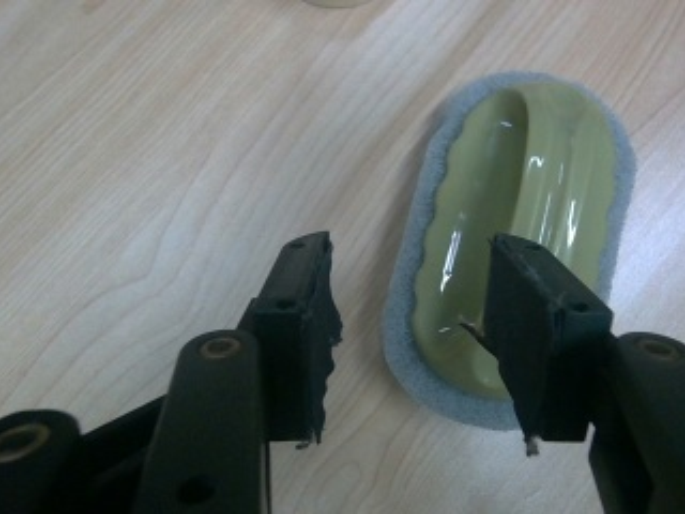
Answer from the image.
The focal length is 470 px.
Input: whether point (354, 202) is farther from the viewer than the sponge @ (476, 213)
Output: yep
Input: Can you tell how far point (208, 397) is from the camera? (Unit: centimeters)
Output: The depth of point (208, 397) is 6.3 centimeters.
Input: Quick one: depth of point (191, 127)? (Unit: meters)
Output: In this image, the depth of point (191, 127) is roughly 0.211 meters.
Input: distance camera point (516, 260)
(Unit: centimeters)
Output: Point (516, 260) has a depth from the camera of 9.1 centimeters.
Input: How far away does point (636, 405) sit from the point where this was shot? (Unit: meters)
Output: In camera coordinates, point (636, 405) has a depth of 0.059 meters.
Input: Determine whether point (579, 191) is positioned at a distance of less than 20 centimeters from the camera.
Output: yep
